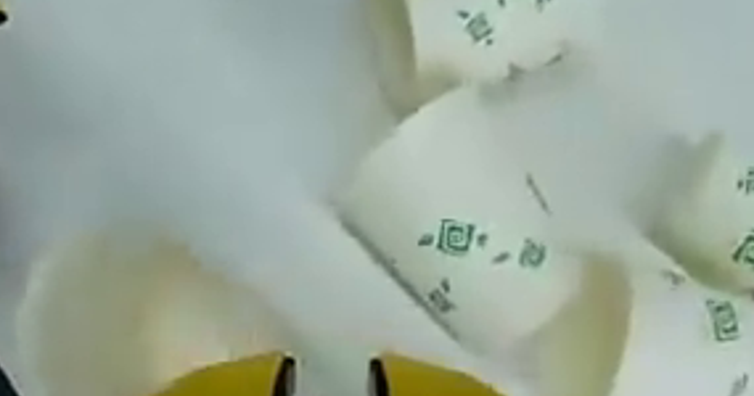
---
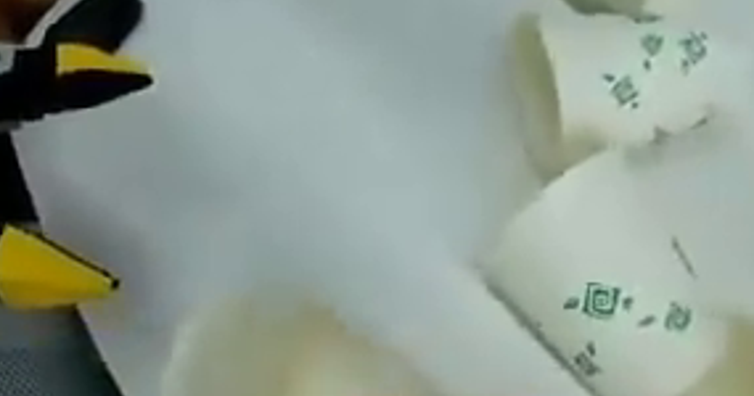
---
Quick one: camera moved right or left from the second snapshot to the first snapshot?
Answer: right
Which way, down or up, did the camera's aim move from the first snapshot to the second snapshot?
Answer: up
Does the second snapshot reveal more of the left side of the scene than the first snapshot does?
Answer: yes
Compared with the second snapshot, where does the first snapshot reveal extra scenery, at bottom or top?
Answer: bottom
